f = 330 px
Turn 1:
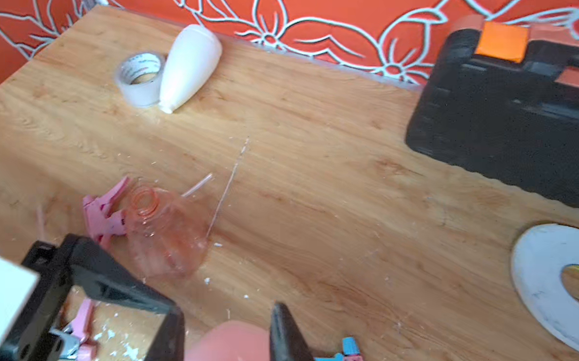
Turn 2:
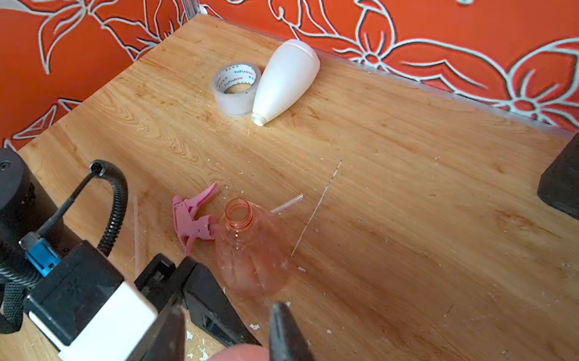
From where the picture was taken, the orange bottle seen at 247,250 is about 14 inches away.
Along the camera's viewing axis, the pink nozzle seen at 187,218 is 18 inches out.
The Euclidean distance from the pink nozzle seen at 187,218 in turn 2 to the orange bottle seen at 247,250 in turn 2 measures 6 inches.
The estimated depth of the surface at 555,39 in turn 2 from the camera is 18 inches.
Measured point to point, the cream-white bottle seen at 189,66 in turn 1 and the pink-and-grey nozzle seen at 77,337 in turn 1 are 15 inches apart.
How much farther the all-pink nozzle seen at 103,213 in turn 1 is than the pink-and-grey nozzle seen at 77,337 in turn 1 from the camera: 3 inches.
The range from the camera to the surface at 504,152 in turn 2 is 20 inches.
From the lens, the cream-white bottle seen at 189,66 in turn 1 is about 20 inches away.
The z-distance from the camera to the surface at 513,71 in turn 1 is 13 inches.
